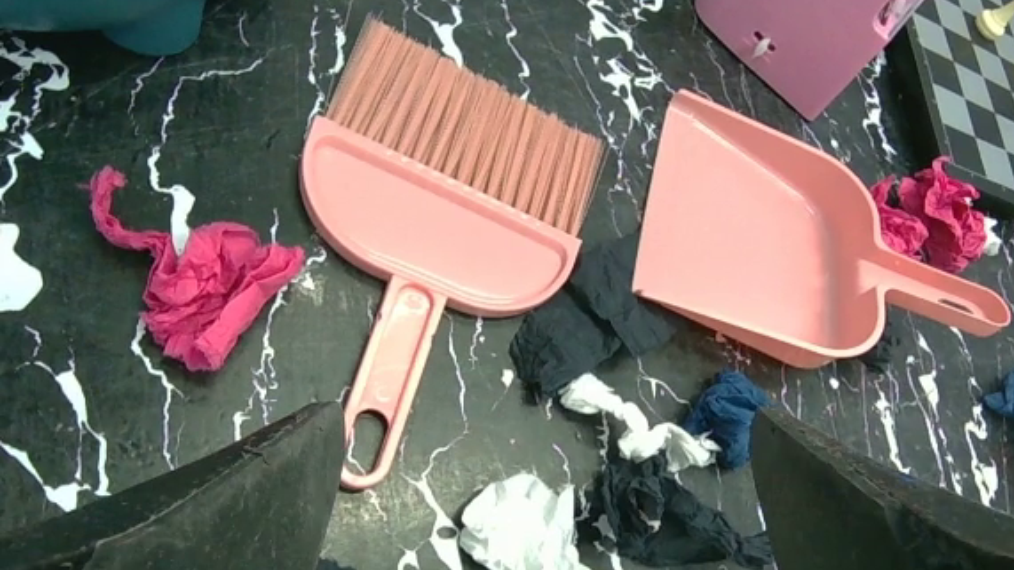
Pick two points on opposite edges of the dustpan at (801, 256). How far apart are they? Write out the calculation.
Real size ≈ 17.6 cm
Edges: (650, 186), (948, 324)
Size in the image = √((948 - 650)² + (324 - 186)²) = 328 px
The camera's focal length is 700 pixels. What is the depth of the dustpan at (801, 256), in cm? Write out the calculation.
Depth = focal length · real size / size in the image = 700 · 17.6 / 328 = 37.6 cm
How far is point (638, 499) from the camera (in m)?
0.254
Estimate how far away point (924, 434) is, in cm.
38.8
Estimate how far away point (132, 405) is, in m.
0.216
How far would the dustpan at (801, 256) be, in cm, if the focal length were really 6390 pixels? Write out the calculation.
Depth = focal length · real size / size in the image = 6390 · 17.6 / 328 = 342.9 cm
